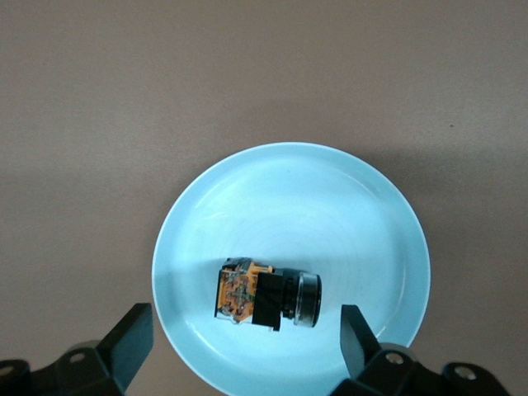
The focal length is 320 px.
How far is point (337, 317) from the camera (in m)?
0.231
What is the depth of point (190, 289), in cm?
22.7
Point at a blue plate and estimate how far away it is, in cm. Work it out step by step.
Location: (305, 206)
Opposite edges: (153, 269), (429, 269)
Size in pixels = 429 - 153 = 276 px
Physical size ≈ 18.4 cm
Depth = focal length * physical size / size in pixels = 320 * 18.4 / 276 = 21.3 cm
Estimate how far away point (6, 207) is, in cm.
22.9
